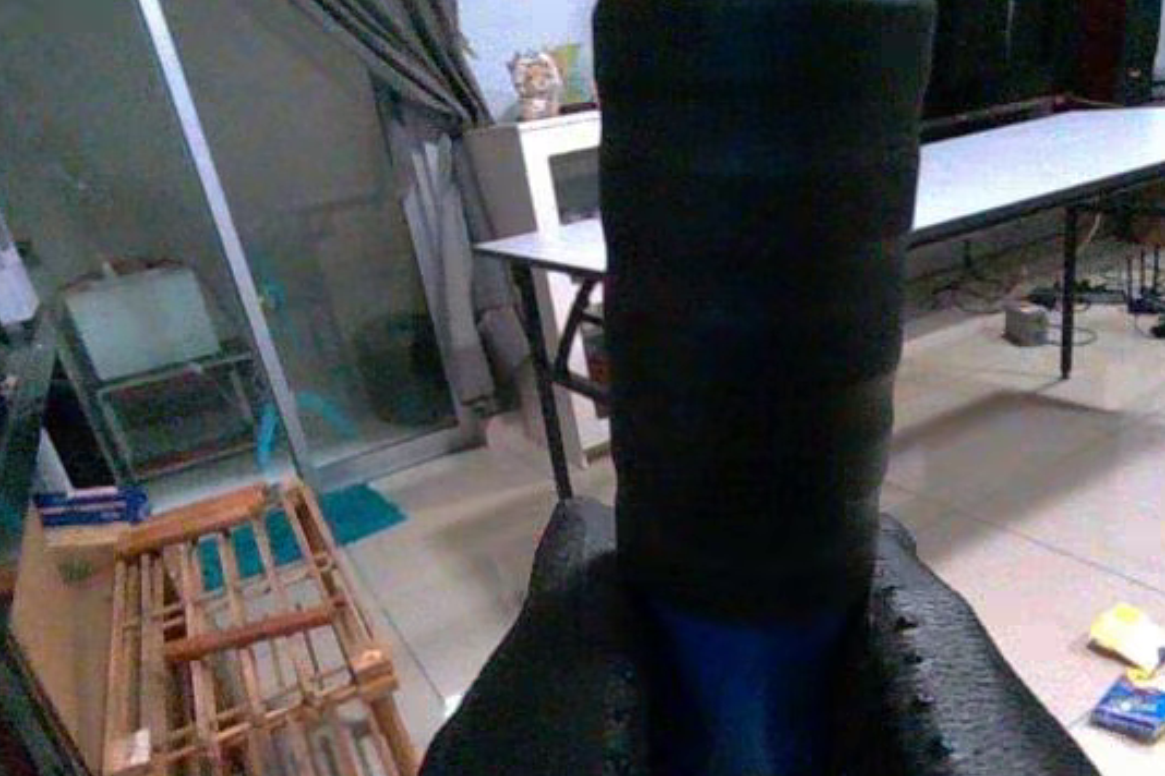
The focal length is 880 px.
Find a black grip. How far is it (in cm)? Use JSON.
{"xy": [762, 88], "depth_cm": 5.6}
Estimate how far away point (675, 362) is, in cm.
6.4
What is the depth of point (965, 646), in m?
0.072
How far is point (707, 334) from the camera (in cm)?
6.2
